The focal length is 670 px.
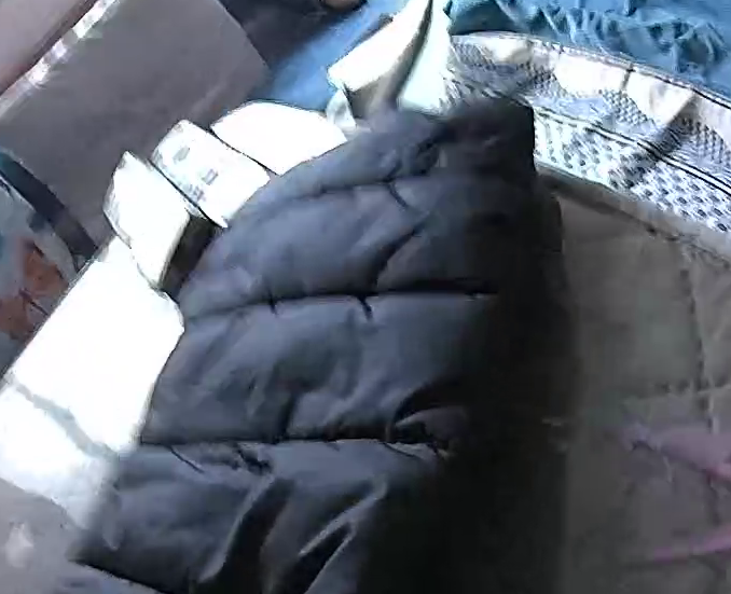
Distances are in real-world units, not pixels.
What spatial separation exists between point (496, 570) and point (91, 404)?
0.218m

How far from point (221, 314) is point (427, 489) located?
0.104 meters

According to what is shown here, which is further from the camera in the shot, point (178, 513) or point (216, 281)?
point (216, 281)

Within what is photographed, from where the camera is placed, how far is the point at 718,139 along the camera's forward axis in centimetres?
63.8

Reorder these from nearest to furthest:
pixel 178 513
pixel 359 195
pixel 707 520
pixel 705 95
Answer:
pixel 707 520 < pixel 178 513 < pixel 359 195 < pixel 705 95

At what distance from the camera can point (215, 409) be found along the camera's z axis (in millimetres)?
183

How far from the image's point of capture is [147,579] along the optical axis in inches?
5.94

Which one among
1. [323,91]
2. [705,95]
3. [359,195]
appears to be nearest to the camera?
[359,195]

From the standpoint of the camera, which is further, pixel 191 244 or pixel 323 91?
pixel 323 91

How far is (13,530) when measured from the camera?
267mm

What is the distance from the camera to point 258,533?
145 millimetres

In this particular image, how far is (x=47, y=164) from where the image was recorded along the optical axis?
4.958 ft

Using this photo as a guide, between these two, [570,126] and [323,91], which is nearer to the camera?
[570,126]

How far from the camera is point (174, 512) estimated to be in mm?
161

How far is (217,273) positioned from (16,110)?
1.503 meters

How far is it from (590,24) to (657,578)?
2.991ft

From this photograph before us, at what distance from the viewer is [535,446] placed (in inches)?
6.06

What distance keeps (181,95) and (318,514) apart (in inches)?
60.60

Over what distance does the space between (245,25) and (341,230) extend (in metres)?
1.544

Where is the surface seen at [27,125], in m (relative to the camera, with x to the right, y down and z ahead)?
(-0.795, -0.465, 1.456)

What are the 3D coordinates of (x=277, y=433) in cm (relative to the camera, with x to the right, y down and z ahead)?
(-2.2, 3.4, 16.3)

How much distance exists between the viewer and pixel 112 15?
1413mm

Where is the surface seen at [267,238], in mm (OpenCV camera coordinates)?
(-33, -21, 228)
